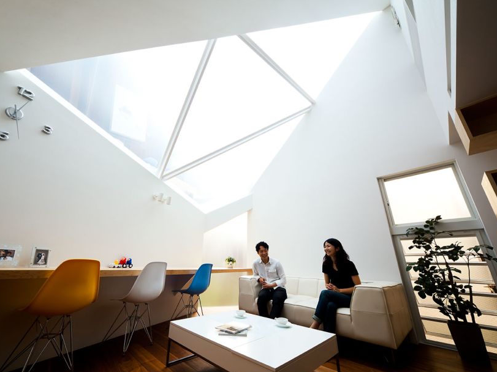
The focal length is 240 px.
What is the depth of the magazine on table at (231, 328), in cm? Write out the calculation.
Opposite edges: (215, 328), (250, 328)
True size ≈ 28.6 cm
Size in pixels = 250 - 215 = 35 px
Depth = focal length × true size / size in pixels = 240 × 28.6 / 35 = 196.1 cm
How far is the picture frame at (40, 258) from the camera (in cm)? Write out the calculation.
Opposite edges: (42, 248), (39, 266)
True size ≈ 20.3 cm
Size in pixels = √((42 - 39)² + (266 - 248)²) = 18 px
Depth = focal length × true size / size in pixels = 240 × 20.3 / 18 = 270.7 cm
